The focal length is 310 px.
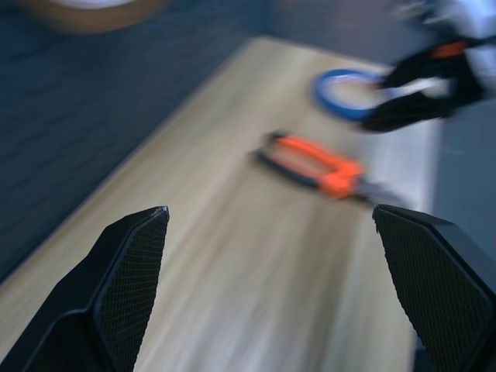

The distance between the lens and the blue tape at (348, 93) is 0.411 meters.
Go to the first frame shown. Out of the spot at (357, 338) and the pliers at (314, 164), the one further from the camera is the pliers at (314, 164).
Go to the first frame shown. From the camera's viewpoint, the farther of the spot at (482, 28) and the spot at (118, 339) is the spot at (482, 28).
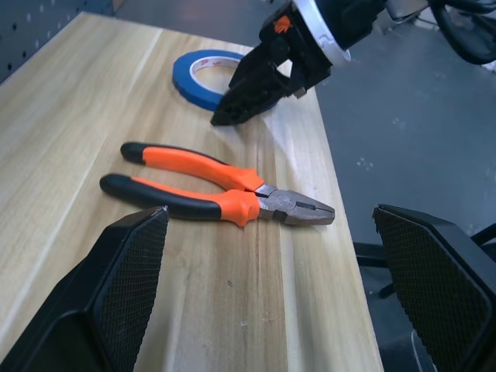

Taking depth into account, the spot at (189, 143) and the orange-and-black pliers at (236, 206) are 0.087 meters apart.
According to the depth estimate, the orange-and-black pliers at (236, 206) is 0.197 meters from the camera.
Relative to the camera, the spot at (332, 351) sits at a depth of 0.165 meters.
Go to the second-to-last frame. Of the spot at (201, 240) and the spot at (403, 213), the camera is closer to the spot at (403, 213).
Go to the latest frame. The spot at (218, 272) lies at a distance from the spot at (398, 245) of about 0.117 meters.
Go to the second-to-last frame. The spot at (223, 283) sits 0.235 meters from the camera.
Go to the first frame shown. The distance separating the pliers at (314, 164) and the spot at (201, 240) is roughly 0.140 meters.
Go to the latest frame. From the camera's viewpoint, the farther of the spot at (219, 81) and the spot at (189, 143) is the spot at (219, 81).
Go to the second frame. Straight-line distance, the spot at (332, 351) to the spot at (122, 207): 0.153 meters.
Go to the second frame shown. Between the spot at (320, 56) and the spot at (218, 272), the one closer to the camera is the spot at (218, 272).
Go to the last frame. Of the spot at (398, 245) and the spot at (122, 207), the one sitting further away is the spot at (122, 207).
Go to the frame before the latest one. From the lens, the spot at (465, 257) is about 0.065 meters away.
